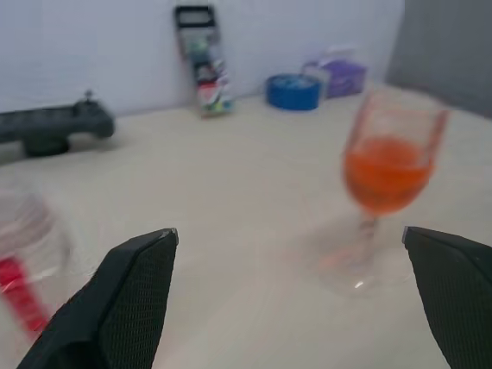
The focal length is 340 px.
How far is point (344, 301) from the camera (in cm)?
30.7
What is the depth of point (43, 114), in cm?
50.5
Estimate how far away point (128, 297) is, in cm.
6.9
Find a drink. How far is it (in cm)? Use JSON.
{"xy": [393, 184], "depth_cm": 24.2}
